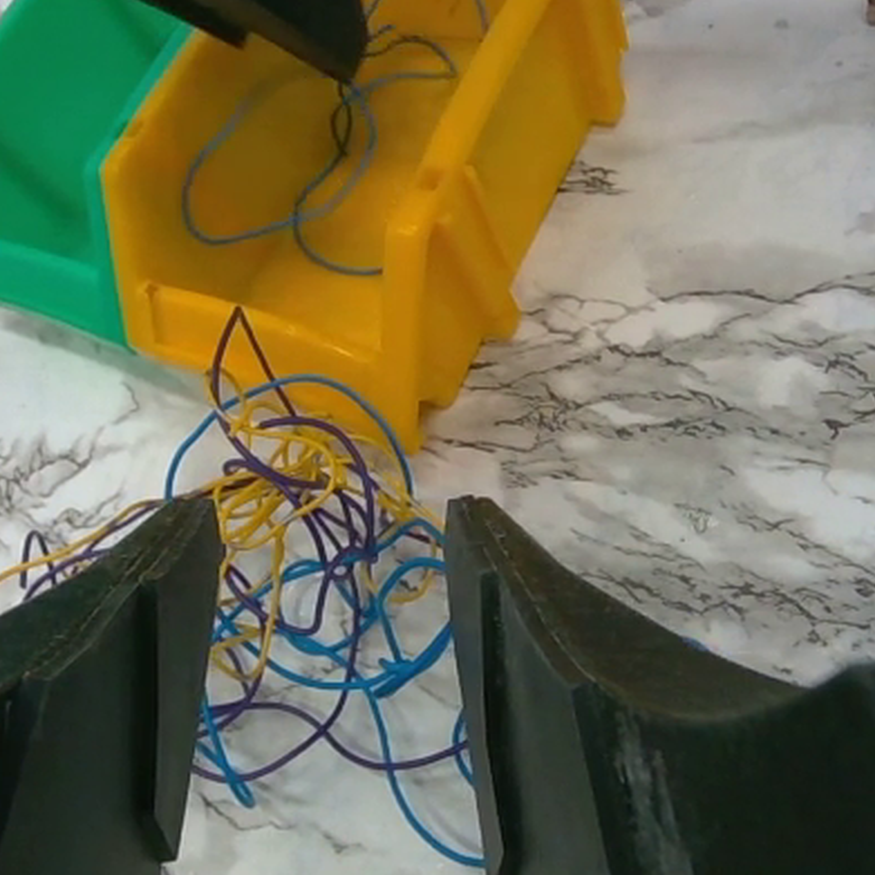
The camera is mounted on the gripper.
the yellow bin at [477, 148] horizontal offset from tool tip = Right 3.7 cm.
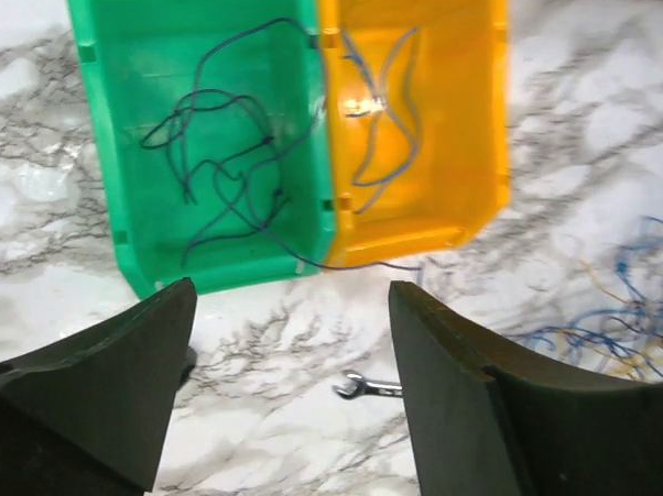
the yellow bin at [414, 42] horizontal offset from tool tip = Right 8.2 cm.
